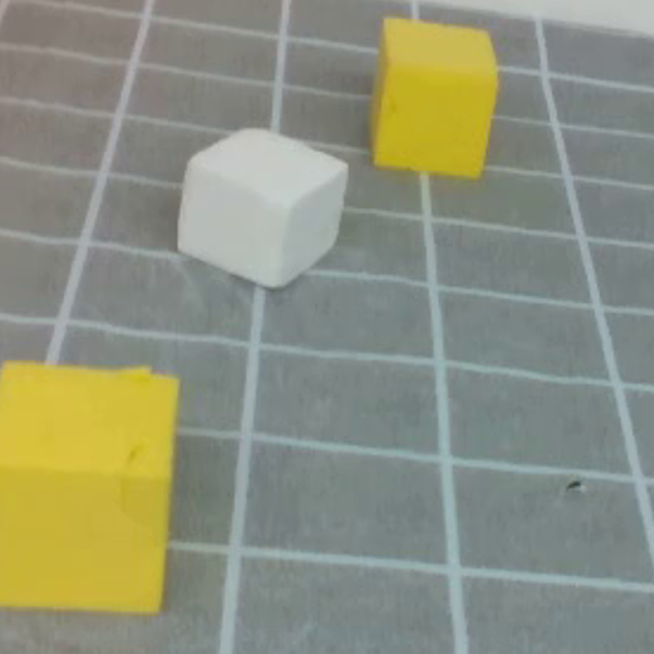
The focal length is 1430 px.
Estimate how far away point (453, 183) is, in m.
0.460
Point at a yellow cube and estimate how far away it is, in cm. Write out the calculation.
Location: (79, 439)
Edge pixels: (68, 607), (82, 368)
Size in pixels = sqrt((82 - 68)^2 + (607 - 368)^2) = 239 px
Physical size: about 4.8 cm
Distance = focal length * physical size / size in pixels = 1430 * 4.8 / 239 = 28.7 cm
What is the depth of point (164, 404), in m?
0.289
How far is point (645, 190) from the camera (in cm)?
48.1
